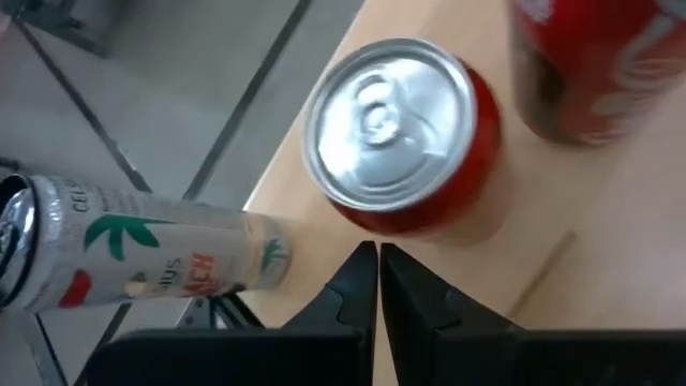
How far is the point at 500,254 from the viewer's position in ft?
0.635

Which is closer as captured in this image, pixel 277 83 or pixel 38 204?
pixel 38 204

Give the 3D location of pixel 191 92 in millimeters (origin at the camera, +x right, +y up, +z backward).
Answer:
(-805, 539, -1797)

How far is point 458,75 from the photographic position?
0.129 metres

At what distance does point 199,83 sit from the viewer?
177.6cm

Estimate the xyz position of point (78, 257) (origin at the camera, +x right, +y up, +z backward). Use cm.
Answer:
(-10.4, -2.4, -13.4)

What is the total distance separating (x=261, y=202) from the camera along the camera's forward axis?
28.1 cm

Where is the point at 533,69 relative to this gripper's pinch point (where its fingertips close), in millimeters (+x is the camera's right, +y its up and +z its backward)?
(60, 66, -19)

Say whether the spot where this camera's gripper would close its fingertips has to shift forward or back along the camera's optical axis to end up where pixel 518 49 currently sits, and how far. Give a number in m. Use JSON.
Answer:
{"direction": "forward", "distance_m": 0.020}

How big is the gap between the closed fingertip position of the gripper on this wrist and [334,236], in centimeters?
13.5

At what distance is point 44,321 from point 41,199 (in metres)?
2.756

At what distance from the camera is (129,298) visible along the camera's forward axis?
0.163 m

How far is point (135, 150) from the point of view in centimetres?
195.7

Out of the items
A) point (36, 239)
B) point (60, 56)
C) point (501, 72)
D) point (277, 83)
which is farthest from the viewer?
point (60, 56)

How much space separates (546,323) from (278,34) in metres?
1.633

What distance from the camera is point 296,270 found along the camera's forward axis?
25.3cm

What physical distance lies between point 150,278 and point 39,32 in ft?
12.811

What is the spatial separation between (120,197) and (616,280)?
0.270 metres

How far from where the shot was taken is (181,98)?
6.006 ft

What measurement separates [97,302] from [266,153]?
1.366m

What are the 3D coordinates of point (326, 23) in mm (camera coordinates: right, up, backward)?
(-82, 721, -1440)

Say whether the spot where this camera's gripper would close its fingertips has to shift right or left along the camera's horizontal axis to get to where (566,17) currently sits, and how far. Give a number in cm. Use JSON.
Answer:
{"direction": "right", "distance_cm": 5.0}

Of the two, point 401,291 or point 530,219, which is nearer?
point 401,291

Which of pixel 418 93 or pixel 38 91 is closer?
pixel 418 93

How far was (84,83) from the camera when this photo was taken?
2375 mm

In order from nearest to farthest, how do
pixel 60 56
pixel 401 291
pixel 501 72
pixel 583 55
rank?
pixel 401 291 < pixel 583 55 < pixel 501 72 < pixel 60 56

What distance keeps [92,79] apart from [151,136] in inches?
35.18
